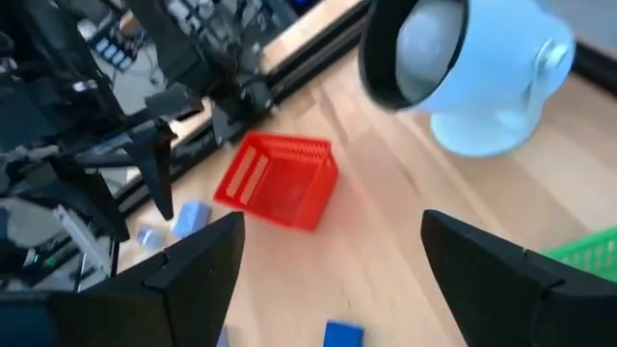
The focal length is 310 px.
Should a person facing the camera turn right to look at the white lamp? No
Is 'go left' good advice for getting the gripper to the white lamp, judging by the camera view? No
